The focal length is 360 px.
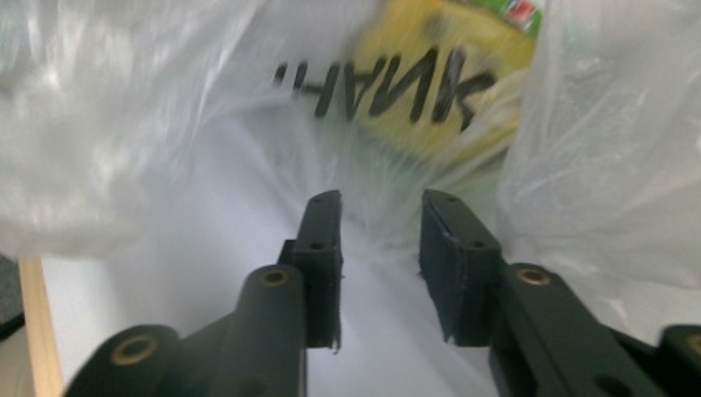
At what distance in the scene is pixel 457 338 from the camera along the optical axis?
7.6cm

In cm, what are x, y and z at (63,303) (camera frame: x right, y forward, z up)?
(-13.8, 17.2, -5.1)

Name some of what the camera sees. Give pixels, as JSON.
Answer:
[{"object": "bag", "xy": [124, 124]}]

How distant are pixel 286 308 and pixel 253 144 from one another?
0.463ft

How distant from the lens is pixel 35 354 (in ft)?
0.538

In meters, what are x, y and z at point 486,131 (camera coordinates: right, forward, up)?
(0.062, 0.162, 0.030)

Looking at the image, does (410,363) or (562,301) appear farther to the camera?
(410,363)

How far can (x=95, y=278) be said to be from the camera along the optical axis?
6.85 inches

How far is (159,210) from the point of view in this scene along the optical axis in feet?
0.586

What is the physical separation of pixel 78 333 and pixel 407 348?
150 mm

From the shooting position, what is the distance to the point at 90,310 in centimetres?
16.9

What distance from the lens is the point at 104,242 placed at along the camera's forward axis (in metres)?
0.173

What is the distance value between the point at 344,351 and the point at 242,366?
10.9 centimetres

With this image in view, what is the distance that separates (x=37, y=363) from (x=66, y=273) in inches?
1.59

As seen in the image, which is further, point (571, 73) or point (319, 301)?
point (571, 73)

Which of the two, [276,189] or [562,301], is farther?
[276,189]

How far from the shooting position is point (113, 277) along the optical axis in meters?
0.172

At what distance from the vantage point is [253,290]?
0.066m
